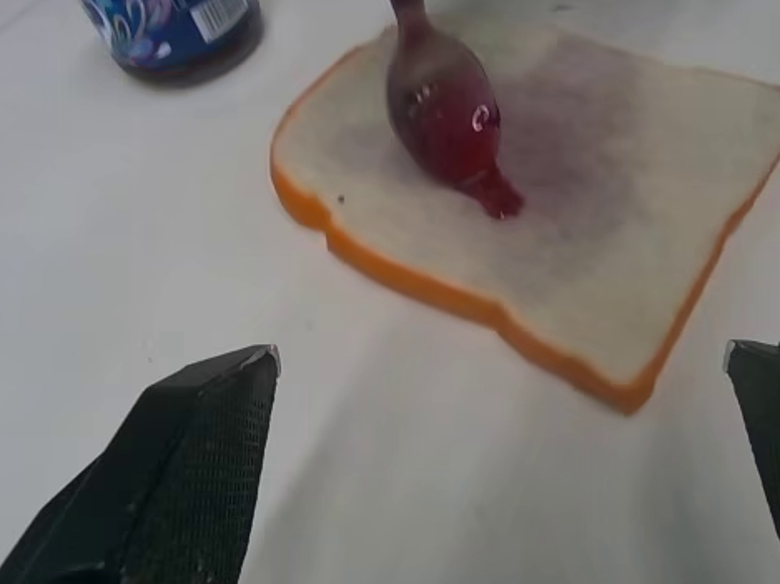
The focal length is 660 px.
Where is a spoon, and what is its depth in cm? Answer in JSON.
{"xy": [444, 117], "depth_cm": 15.6}
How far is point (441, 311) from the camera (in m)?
0.173
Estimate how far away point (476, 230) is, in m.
0.173
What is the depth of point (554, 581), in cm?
13.4
